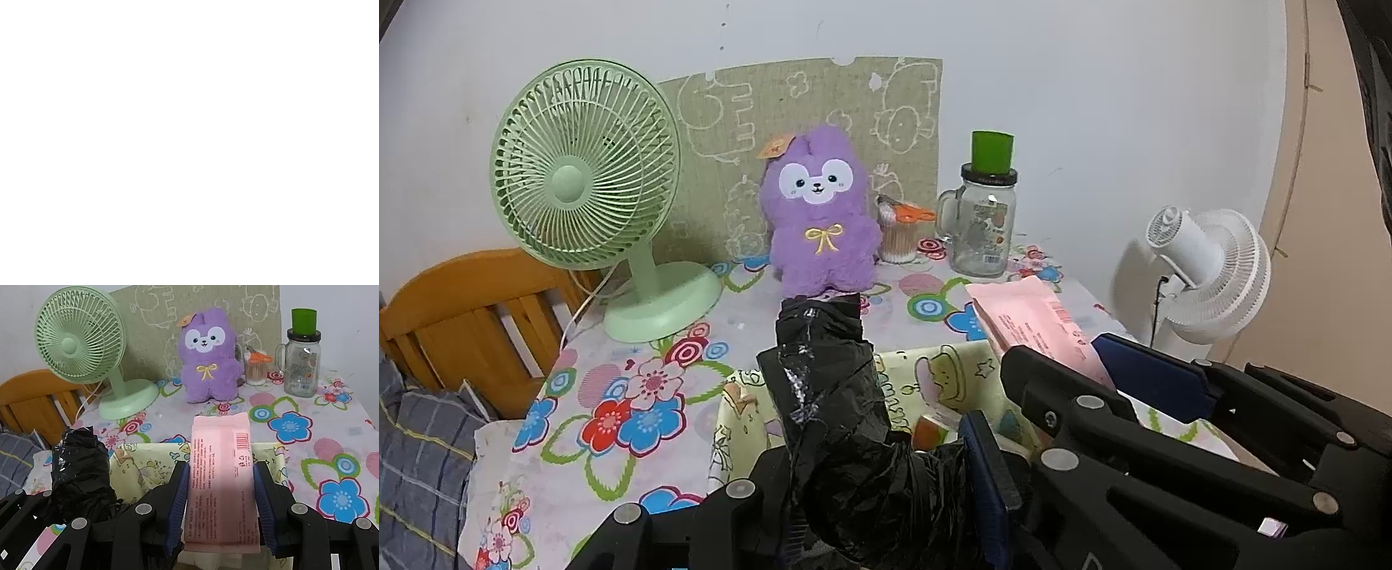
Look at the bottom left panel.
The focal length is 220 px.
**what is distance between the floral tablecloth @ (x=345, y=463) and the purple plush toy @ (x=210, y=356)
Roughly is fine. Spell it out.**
Thirty-three centimetres.

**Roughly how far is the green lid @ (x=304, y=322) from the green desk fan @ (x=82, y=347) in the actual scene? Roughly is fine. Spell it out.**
Forty-two centimetres.

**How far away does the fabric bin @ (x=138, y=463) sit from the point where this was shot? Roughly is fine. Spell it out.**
Twenty-five centimetres.

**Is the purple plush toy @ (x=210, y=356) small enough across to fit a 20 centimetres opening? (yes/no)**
Yes.

